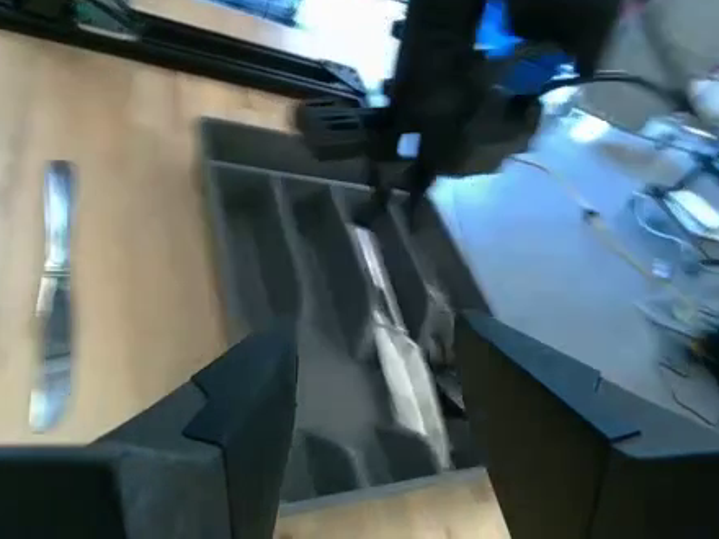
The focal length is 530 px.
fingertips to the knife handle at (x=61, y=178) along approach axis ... 12.1 in
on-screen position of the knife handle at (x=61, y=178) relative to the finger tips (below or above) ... Above
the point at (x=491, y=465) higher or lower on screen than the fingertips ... Lower
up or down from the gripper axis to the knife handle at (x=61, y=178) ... Down
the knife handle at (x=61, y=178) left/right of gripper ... Left
